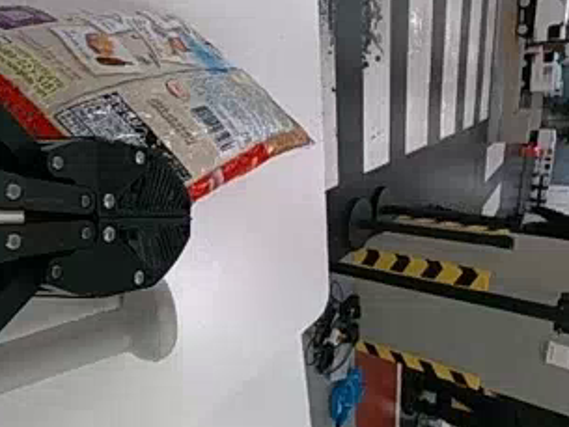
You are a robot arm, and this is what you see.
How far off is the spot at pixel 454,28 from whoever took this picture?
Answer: around 145.6 inches
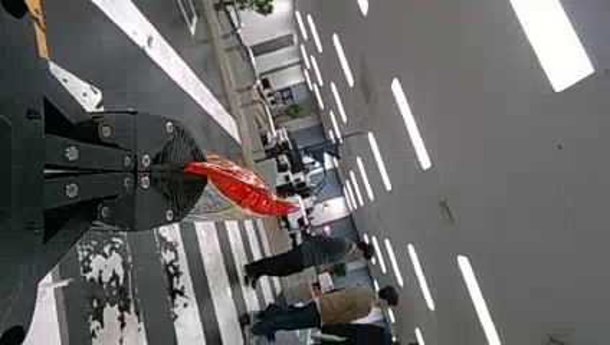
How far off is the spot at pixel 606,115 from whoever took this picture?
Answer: around 61.4 inches
